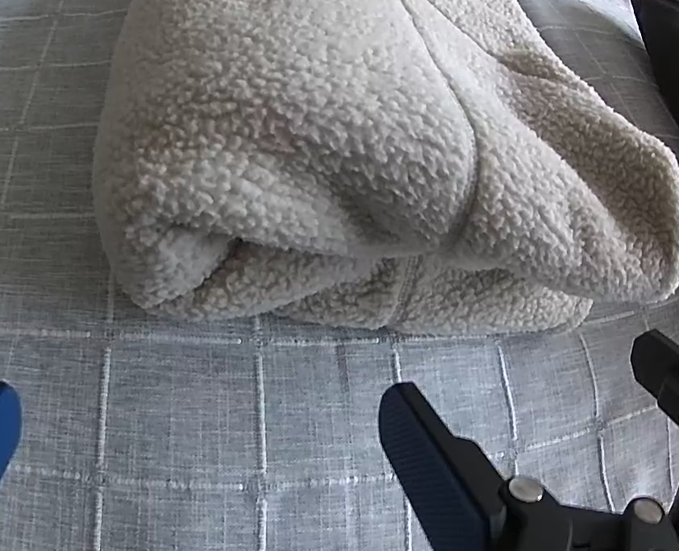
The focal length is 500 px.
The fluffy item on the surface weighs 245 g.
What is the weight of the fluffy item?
245 g
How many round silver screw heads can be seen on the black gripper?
Two
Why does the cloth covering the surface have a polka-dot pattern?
It doesn't have polka dots; it has a grid of pale lines.
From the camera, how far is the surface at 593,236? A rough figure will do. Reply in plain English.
The depth is 0.18 metres.
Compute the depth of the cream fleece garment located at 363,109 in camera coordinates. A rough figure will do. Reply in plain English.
0.16 metres from the camera.
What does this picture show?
A bundled, fluffy cream-coloured piece of fabric lies on a grey cloth with a grid pattern, with parts of a gripper at the edges.
